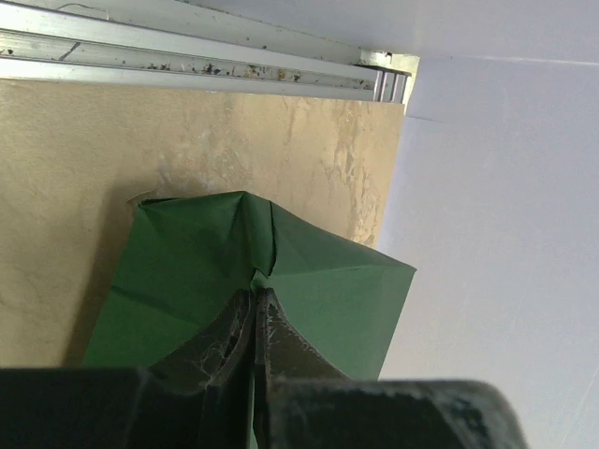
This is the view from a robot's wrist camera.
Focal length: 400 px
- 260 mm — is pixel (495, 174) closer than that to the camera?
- no
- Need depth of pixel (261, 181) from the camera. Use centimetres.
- 26.7 cm
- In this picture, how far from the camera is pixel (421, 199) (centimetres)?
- 46.9 cm
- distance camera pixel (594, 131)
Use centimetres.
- 37.2 cm
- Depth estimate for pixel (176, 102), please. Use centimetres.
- 19.4 cm
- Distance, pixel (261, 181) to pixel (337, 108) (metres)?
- 0.097 m
